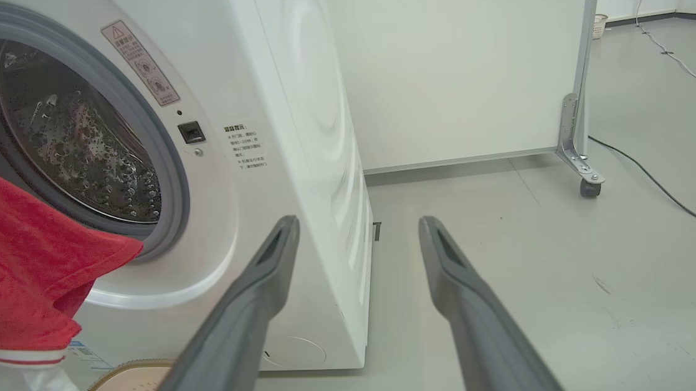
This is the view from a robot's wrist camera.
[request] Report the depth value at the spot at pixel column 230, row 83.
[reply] Approx. 27.4cm.
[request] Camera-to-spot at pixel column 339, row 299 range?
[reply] Approx. 42.6cm.
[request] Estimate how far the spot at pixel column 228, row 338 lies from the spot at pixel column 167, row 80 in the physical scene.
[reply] Approx. 30.7cm.
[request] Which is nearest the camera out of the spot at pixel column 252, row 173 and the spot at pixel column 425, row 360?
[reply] The spot at pixel column 252, row 173.
